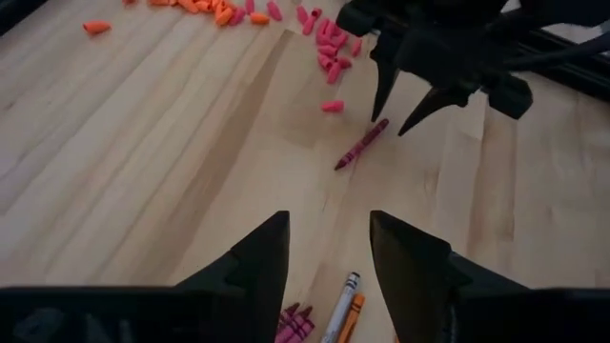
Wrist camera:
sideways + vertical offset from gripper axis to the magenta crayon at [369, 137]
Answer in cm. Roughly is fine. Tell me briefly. You'd move 6 cm right and 2 cm down.
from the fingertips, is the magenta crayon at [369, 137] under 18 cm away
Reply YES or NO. NO
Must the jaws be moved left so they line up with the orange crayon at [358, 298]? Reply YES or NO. NO
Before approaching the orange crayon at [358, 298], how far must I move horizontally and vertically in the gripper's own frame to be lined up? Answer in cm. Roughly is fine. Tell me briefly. It's 3 cm right and 13 cm down.
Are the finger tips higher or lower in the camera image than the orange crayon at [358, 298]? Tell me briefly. In the camera image, the finger tips appear higher than the orange crayon at [358, 298].
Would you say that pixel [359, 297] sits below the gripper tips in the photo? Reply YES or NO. YES.
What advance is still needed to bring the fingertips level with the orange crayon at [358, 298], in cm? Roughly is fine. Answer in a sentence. Along the tool axis, the orange crayon at [358, 298] sits beyond the tool tip by 11 cm.
